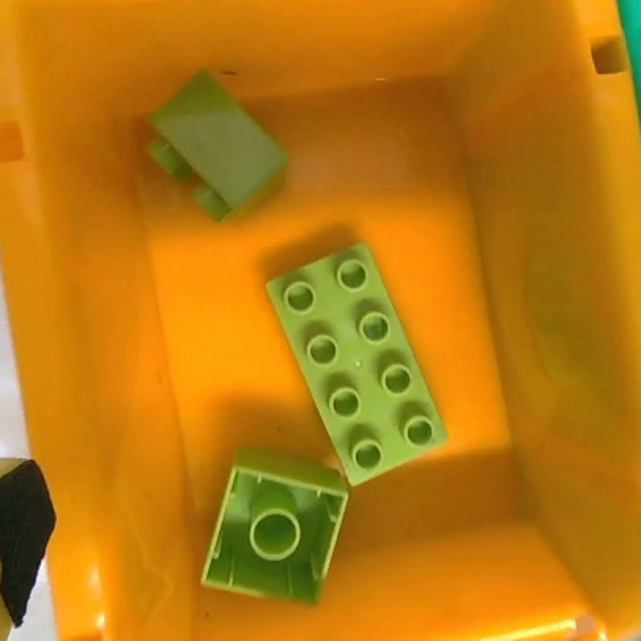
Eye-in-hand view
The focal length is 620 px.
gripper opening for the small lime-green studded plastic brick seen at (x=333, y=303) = 3.1 cm
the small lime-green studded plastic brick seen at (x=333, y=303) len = 6.3 cm
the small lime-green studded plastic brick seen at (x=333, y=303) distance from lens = 17.6 cm
